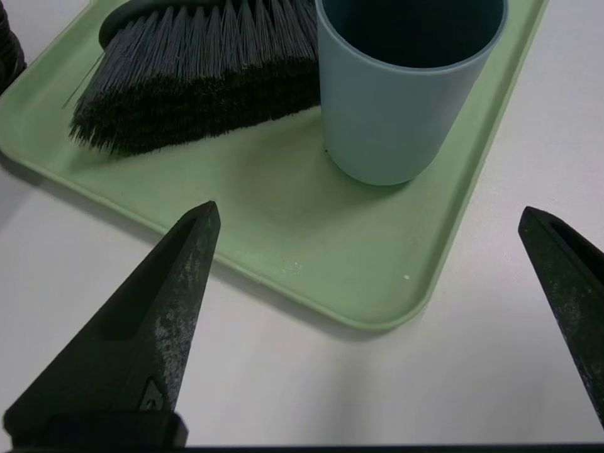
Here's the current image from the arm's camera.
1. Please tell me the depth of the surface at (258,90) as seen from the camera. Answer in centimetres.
Looks like 22.8 cm.
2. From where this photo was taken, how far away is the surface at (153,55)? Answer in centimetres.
Roughly 21.0 cm.
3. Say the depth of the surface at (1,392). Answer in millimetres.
Estimated at 208 mm.
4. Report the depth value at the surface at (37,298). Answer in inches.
I'd estimate 8.8 in.
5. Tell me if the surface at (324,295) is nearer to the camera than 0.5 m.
yep
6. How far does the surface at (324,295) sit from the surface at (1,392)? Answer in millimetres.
Roughly 162 mm.
